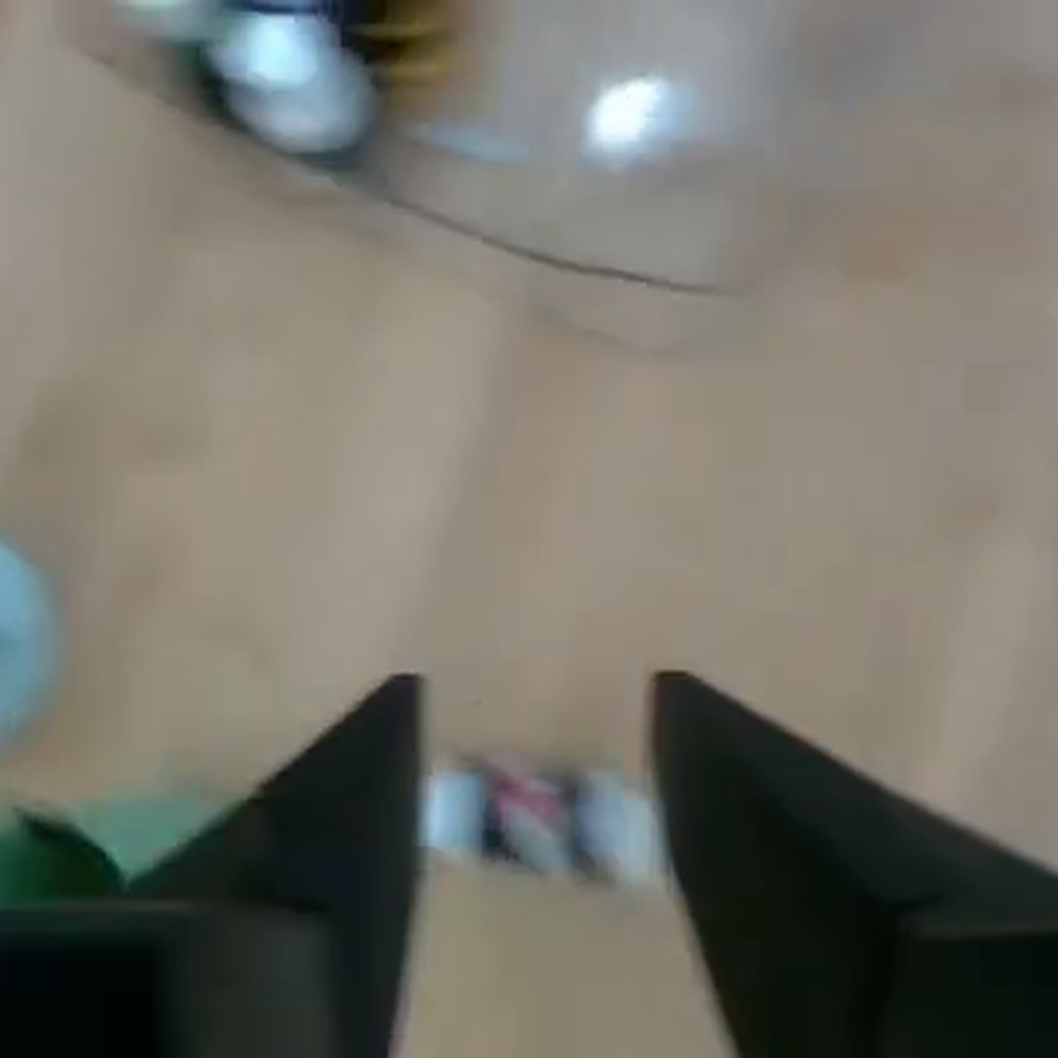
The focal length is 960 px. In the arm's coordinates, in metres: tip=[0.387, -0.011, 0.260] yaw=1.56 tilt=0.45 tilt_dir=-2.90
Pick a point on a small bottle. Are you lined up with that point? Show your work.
Small bottle: at (530, 818)
Where the gripper would land: (553, 649)
Error right in the image ≈ -0.008 m
Error up in the image ≈ -0.058 m
Image right, in the arm's axes = (cos(yaw), sin(yaw)) = (cos(1.56), sin(1.56)) = (0.011, 1.000)
Image up, in the arm's axes = (-sin(yaw), cos(yaw)) = (-1.000, 0.011)
Move = error right · image right + error up · image up = -0.008 · (0.011, 1.000) + (-0.058) · (-1.000, 0.011) = (0.058, -0.009) m
Goal = tip + move = (0.387, -0.011) + (0.058, -0.009) = (0.445, -0.020) m
Distance to move = √(0.058² + (-0.009)²) = 0.059 m
Lined up (within 0.02 m)? 0.059 ≥ 0.02, so no
